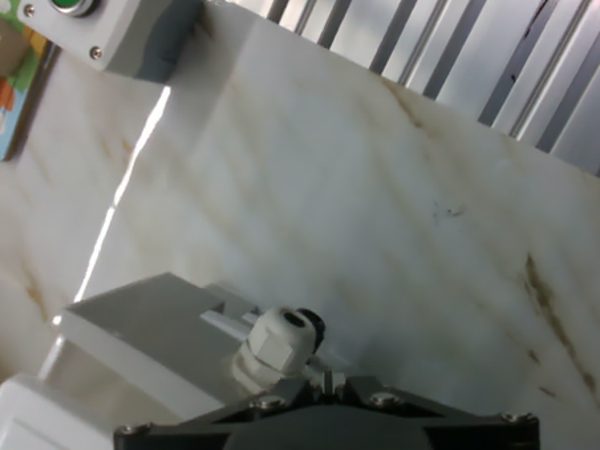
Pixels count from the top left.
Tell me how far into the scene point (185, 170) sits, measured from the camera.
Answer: Approx. 44.0 cm.
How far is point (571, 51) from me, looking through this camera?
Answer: Approx. 36.0 cm.
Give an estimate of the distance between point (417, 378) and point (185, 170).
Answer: Approx. 22.1 cm.
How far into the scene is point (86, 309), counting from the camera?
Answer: Approx. 27.0 cm.
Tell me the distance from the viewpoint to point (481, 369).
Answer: Approx. 39.4 cm.
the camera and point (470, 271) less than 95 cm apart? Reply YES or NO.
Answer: YES.
